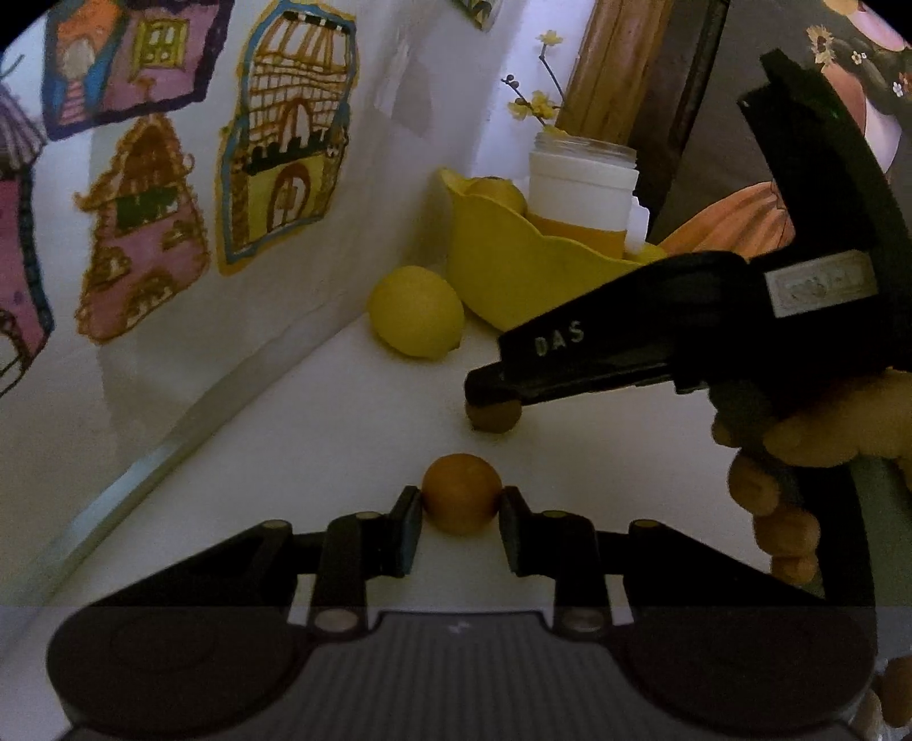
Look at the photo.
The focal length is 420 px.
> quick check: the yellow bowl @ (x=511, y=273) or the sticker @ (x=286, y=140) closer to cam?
sticker
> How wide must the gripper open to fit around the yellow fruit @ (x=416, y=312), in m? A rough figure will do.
0.06
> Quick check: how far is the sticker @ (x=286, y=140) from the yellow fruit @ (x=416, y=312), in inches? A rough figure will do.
5
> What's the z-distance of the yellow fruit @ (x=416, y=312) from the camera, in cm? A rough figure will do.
24
